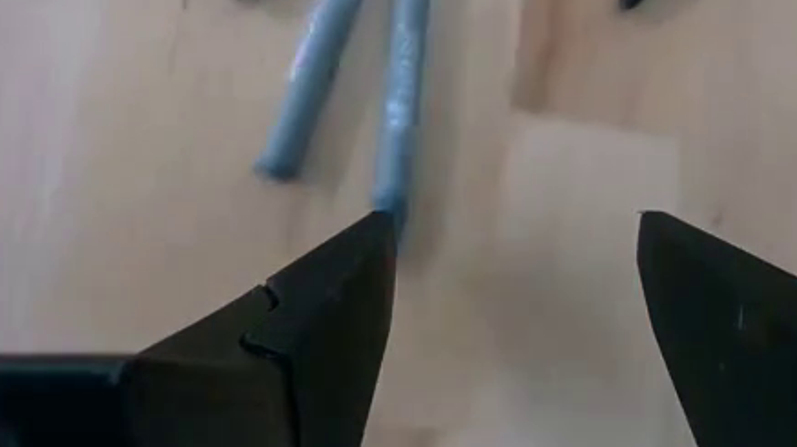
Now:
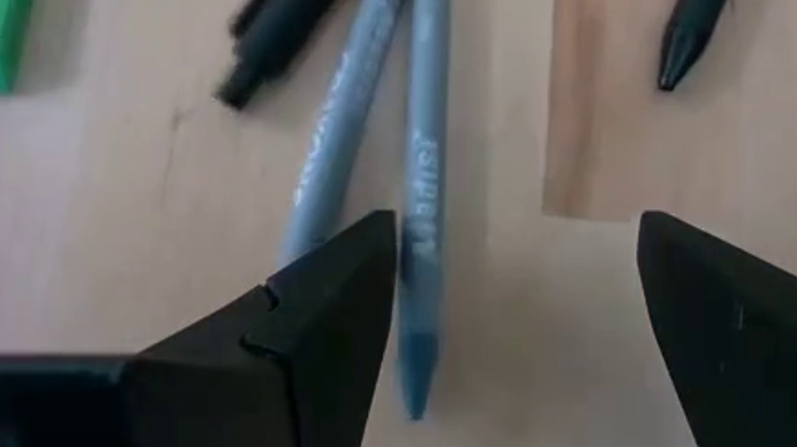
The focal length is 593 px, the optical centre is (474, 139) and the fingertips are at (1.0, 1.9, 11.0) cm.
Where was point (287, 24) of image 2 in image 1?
out of view
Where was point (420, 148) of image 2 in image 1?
[403, 39]
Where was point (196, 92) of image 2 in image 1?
out of view
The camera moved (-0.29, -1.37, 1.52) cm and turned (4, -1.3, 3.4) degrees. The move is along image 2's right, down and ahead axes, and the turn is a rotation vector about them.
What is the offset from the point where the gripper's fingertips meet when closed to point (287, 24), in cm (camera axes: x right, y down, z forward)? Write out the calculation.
In image 1: out of view, so can't triangulate
Estimated depth ≈ 11.5 cm
Right of the camera = (x − centre x) × depth / focal length = (287 − 474) × 11.5 / 593 = -3.6 cm
Down from the camera = (y − centre y) × depth / focal length = (24 − 139) × 11.5 / 593 = -2.2 cm
Offset = (right, down, depth) − fingertips = (-3.6, -2.2, 11.5) − (1.0, 1.9, 11.0) = (-4.6, -4.1, 0.5) cm
If I closed now, would that point be between the fingertips? no
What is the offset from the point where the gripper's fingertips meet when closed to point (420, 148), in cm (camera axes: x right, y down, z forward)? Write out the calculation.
In image 1: (403, 39)
Lens distortion: small
Corrected for the turn = (403, 39) rotated by (-4, 1.3, -3.4) degrees = (413, 85)
Shift in y = 85 − 148 = -63 px
Pixels from centre = 85 − 139 = -54 px
Depth = (focal length × move down − pixels from centre × move ahead) / shift = (593 × (-1.37) − (-54) × 1.52) / (-63) = (-812.41 − (-82.08)) / (-63) = -730.33 / (-63) = 11.6 cm
Right of the camera = (x − centre x) × depth / focal length = (420 − 474) × 11.6 / 593 = -1.1 cm
Down from the camera = (y − centre y) × depth / focal length = (148 − 139) × 11.6 / 593 = 0.2 cm
Offset = (right, down, depth) − fingertips = (-1.1, 0.2, 11.6) − (1.0, 1.9, 11.0) = (-2.1, -1.7, 0.6) cm
If I closed now, would that point be between the fingertips? maybe
